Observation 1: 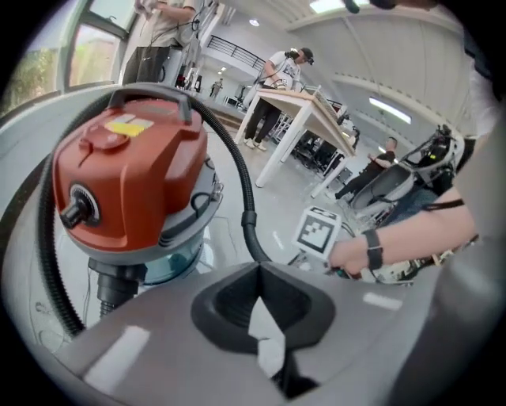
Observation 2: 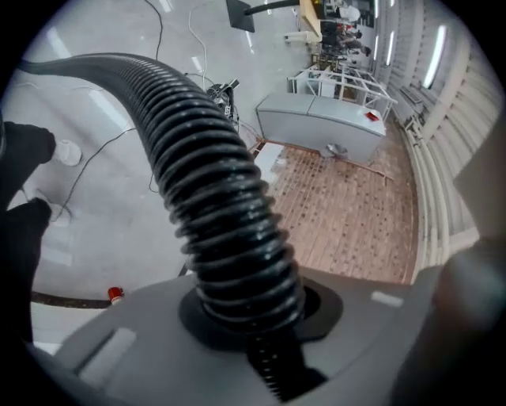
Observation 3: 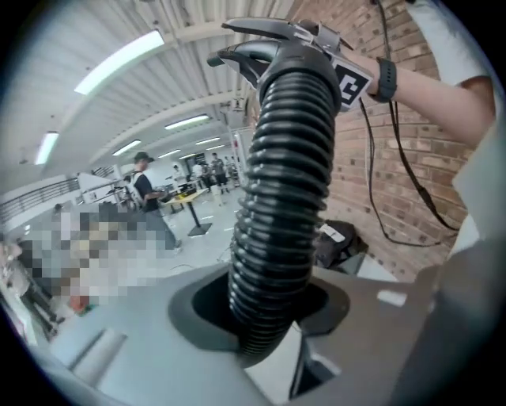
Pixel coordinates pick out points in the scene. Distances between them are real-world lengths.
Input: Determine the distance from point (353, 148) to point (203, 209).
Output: 344.5 centimeters.
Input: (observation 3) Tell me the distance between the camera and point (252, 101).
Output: 225.3 centimeters.
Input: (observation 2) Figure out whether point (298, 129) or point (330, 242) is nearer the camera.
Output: Point (330, 242).
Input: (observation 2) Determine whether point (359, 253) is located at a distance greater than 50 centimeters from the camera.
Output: Yes.
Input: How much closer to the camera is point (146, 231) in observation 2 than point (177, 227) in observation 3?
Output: 174.0 centimeters.
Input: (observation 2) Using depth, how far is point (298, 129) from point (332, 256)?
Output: 148.5 centimeters.
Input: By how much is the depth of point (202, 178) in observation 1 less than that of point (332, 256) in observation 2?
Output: 77.8 centimeters.
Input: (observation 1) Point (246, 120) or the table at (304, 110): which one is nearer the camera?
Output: The table at (304, 110).
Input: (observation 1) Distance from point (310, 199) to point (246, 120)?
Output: 123.4 centimeters.
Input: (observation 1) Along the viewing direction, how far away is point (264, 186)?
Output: 103.7 centimeters.
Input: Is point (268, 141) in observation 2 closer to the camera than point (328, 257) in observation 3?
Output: No.
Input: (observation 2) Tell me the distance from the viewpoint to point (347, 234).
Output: 101.5 centimeters.
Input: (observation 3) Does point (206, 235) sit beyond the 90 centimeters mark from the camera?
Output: Yes.
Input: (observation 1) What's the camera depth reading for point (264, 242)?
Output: 61.6 centimeters.
